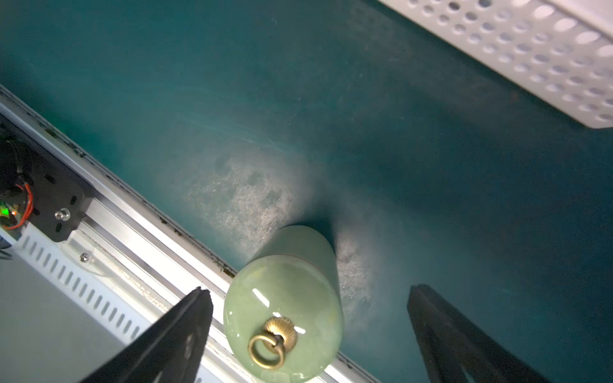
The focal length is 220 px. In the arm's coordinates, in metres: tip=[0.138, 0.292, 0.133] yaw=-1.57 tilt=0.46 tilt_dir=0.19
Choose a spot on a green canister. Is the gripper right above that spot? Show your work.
Green canister: at (285, 298)
Going straight down, the gripper lands at: (320, 264)
Gap right in the image ≈ -0.020 m
Gap up in the image ≈ -0.014 m
Image right, in the arm's axes = (cos(yaw), sin(yaw)) = (cos(-1.57), sin(-1.57)) = (0.001, -1.000)
Image up, in the arm's axes = (-sin(yaw), cos(yaw)) = (1.000, 0.001)
Move = gap right * image right + gap up * image up = -0.020 * (0.001, -1.000) + (-0.014) * (1.000, 0.001) = (-0.014, 0.020) m
New position = tip + move = (0.138, 0.292) + (-0.014, 0.020) = (0.124, 0.312) m
Length of the move = sqrt((-0.014)^2 + 0.020^2) = 0.024 m
Lined up (within 0.02 m)? 0.024 >= 0.02, so no
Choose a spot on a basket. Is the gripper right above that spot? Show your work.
Basket: at (530, 50)
Going straight down, the gripper lands at: (320, 264)
Gap right in the image ≈ 0.158 m
Gap up in the image ≈ 0.146 m
Image right, in the arm's axes = (cos(yaw), sin(yaw)) = (cos(-1.57), sin(-1.57)) = (0.001, -1.000)
Image up, in the arm's axes = (-sin(yaw), cos(yaw)) = (1.000, 0.001)
Move = gap right * image right + gap up * image up = 0.158 * (0.001, -1.000) + 0.146 * (1.000, 0.001) = (0.146, -0.158) m
New position = tip + move = (0.138, 0.292) + (0.146, -0.158) = (0.284, 0.134) m
Length of the move = sqrt(0.146^2 + (-0.158)^2) = 0.215 m
Lined up (within 0.02 m)? 0.215 >= 0.02, so no
